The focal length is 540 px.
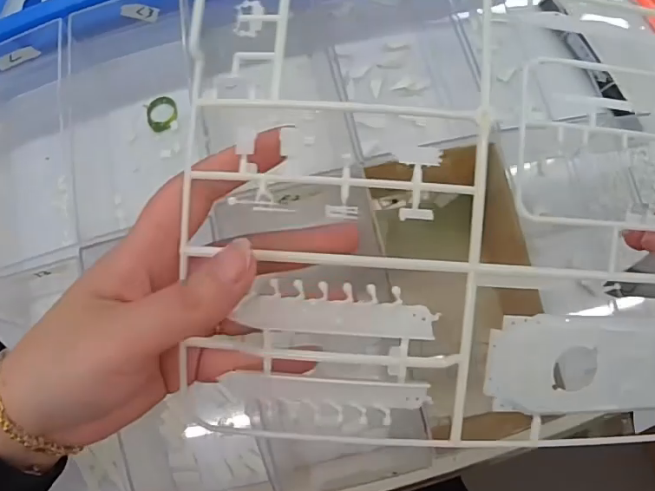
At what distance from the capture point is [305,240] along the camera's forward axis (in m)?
0.23

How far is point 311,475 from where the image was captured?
13.54 inches

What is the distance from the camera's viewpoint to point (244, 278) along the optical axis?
0.604 feet

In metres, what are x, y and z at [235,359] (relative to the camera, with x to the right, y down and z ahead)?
(-0.041, 0.050, 0.233)

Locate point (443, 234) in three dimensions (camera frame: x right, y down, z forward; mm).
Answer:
(80, -8, 367)

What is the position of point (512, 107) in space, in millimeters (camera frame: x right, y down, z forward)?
(146, -111, 398)

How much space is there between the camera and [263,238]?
0.743ft

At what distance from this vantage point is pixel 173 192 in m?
0.21

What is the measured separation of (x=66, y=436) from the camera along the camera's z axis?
0.652 ft

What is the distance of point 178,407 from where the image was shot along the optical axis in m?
0.34

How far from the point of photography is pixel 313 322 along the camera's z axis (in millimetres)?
207

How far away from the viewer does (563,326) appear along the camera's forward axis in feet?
0.66
